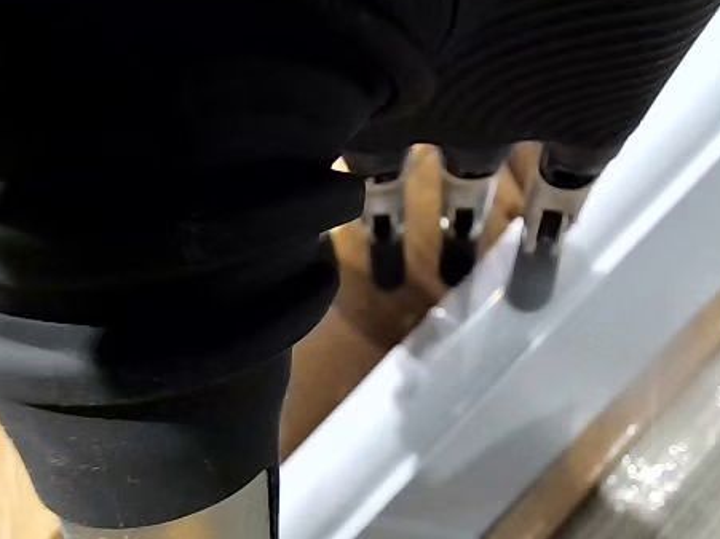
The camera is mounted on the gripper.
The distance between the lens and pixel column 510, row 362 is 0.16 metres.
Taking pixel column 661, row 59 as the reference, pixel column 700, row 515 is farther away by 0.36 metres.
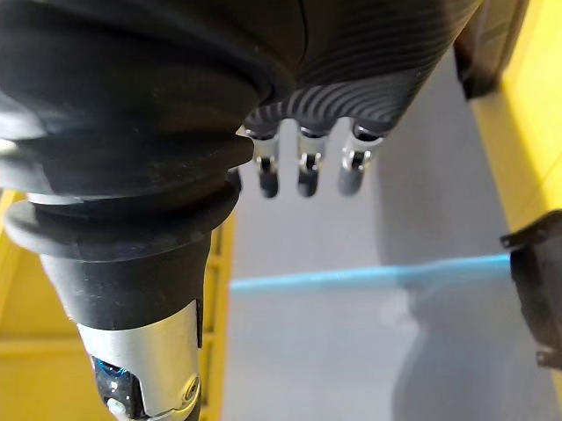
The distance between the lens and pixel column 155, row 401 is 0.08 metres.
